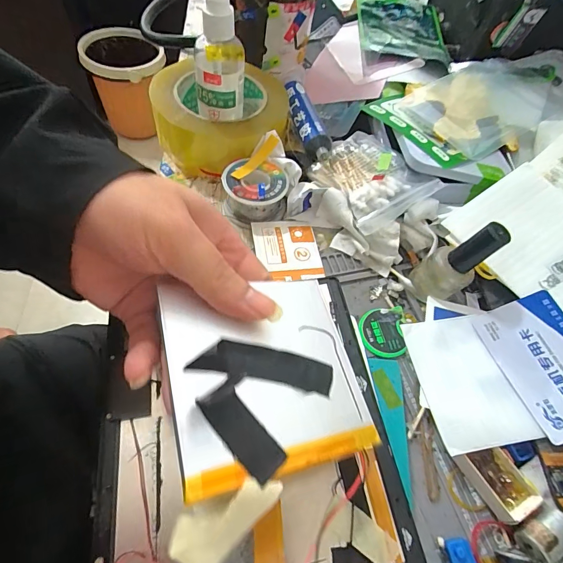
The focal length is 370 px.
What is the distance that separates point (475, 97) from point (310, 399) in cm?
32.3

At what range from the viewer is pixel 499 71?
1.180ft

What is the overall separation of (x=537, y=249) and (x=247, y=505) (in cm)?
25.6

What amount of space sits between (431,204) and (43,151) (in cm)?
26.3

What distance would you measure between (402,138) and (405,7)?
0.294 metres

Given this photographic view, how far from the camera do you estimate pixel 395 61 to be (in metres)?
0.375

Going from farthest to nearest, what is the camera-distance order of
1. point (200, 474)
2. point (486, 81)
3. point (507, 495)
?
1. point (486, 81)
2. point (507, 495)
3. point (200, 474)

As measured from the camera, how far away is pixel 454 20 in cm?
43.8

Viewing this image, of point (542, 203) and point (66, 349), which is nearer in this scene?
point (542, 203)

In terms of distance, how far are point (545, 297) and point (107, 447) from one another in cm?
28.9

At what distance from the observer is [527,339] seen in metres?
0.242

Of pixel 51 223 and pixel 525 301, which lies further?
pixel 525 301

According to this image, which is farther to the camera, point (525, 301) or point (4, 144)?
point (525, 301)

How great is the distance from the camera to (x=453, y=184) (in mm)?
300

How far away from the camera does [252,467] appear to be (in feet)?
0.486

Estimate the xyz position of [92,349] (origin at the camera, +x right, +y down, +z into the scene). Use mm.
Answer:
(-243, 87, 471)

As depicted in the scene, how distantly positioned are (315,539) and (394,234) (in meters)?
0.210

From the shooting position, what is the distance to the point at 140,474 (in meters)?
0.196

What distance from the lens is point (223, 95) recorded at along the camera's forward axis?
11.61 inches

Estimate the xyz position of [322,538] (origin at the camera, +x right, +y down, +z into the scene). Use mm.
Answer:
(21, 129, 184)

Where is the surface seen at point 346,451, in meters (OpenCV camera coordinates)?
(0.030, 0.079, 0.171)

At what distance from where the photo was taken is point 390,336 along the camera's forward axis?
0.262 meters

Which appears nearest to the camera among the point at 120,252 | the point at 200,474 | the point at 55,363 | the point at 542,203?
the point at 200,474
